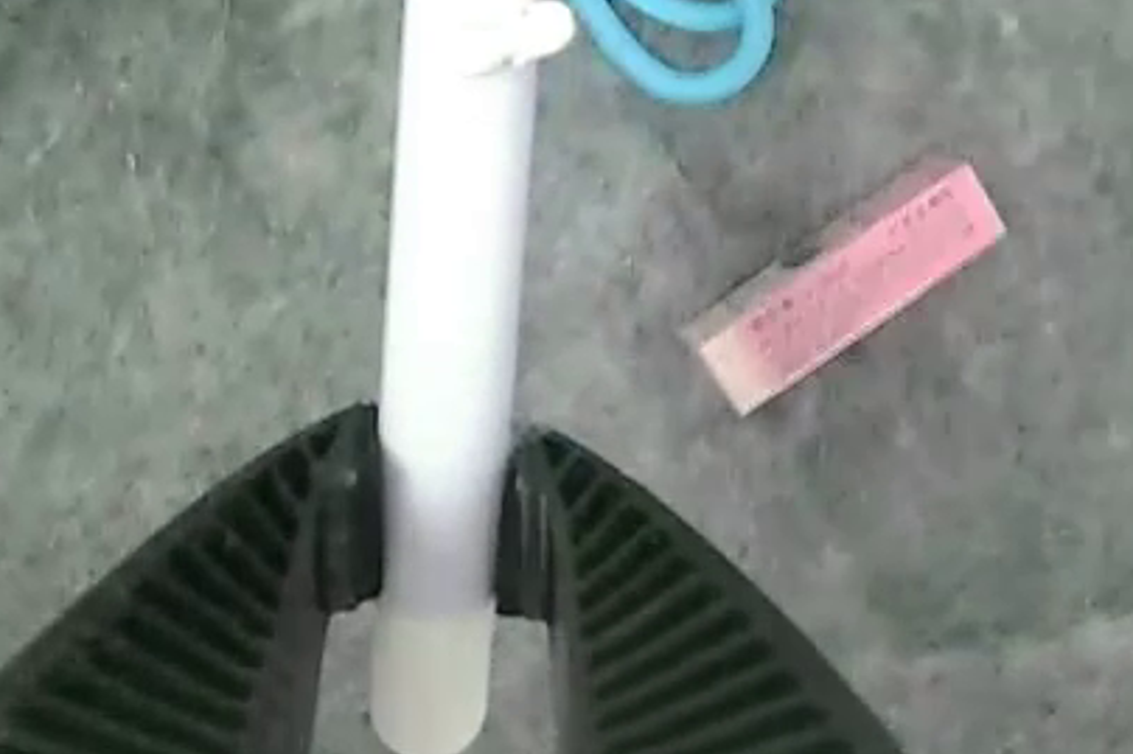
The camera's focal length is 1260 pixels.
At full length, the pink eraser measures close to 5.9 cm.
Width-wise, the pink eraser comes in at 1.9 cm.
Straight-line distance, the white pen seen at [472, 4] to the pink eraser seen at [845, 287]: 13.3 cm.
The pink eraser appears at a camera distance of 22.7 cm.
